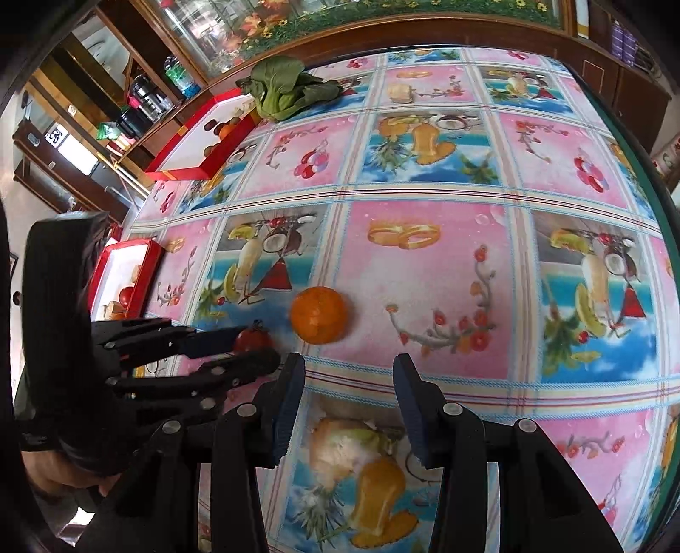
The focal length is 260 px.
[request] What does the orange at pixel (317, 309) measure across? Tell me briefly.
[reply] About 3.6 centimeters, judging by the image.
[request] Camera-to-orange at pixel (317, 309) range? Answer in a sentence.
[reply] Its depth is about 15.2 centimeters.
[request] Let me check the distance from the red fruit at pixel (126, 294) to the orange at pixel (317, 309). Answer in a sentence.
[reply] My estimate is 28.7 centimeters.
